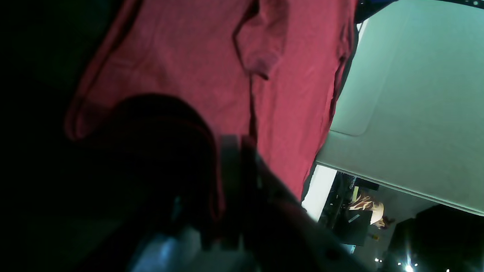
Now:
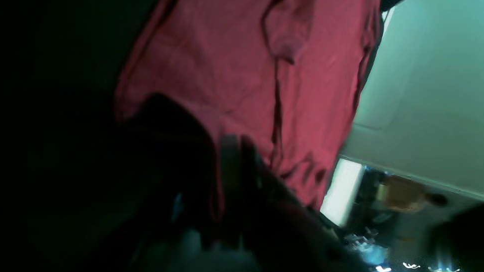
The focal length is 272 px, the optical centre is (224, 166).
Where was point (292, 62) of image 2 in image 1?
[266, 78]
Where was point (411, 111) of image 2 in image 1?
[384, 119]
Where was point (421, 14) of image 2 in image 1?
[395, 25]
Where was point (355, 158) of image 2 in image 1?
[332, 164]
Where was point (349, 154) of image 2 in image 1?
[326, 160]
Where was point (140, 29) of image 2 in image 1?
[90, 53]
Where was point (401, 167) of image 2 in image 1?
[375, 174]
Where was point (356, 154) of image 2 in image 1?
[332, 160]
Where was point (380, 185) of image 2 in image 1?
[355, 188]
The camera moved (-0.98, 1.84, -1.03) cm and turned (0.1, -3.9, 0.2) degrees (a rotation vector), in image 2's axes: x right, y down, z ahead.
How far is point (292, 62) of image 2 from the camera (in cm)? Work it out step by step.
Match in image 1: (266, 78)
Lens distortion: small
With the camera's turn undone = (266, 78) rotated by (-0.1, 3.9, -0.2) degrees = (285, 77)
Disparity in y = 77 − 62 = 15 px
Pixels from centre = 77 − 166 = -89 px
Depth = (focal length × move down − pixels from centre × move ahead) / disparity = (272 × 1.84 − (-89) × (-1.03)) / 15 = (500.48 − 91.67) / 15 = 408.81 / 15 = 27.3 cm
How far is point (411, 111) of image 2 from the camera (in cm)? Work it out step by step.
Match in image 1: (384, 119)
Lens distortion: small
With the camera's turn undone = (384, 119) rotated by (-0.1, 3.9, -0.2) degrees = (410, 117)
Disparity in y = 117 − 111 = 6 px, too small to triangulate
Depth by eye ≈ 73.2 cm
